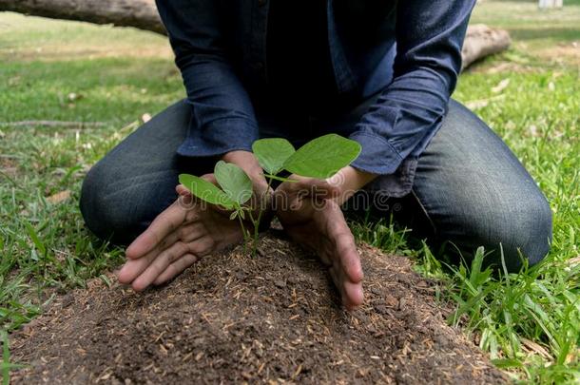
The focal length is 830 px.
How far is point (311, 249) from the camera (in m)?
1.036
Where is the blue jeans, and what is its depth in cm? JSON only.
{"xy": [434, 207], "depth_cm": 113.6}
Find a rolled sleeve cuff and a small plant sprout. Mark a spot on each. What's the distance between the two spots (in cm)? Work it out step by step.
Rolled sleeve cuff: at (219, 138), depth ~ 113.4 cm
Small plant sprout: at (272, 164), depth ~ 94.1 cm
Difference in the image plane ~ 8.7 cm
Depth difference = 113.4 - 94.1 = 19.3 cm
Distance = sqrt(difference in the image plane**2 + depth difference**2) = sqrt(8.7**2 + 19.3**2) = 21.2 cm
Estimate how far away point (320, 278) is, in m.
0.986
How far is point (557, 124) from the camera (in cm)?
170.5
